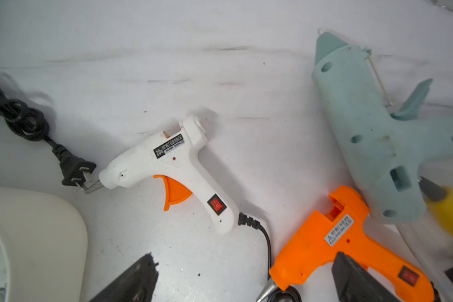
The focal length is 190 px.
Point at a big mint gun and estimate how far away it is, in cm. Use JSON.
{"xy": [375, 136], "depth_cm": 14.5}
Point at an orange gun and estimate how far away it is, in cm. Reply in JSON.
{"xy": [318, 246], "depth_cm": 15.6}
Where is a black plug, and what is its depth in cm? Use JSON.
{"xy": [74, 172], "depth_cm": 17.8}
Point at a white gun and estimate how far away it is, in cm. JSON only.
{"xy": [175, 166], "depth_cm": 16.6}
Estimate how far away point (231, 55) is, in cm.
19.7
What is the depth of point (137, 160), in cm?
16.6
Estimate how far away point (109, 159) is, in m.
0.191
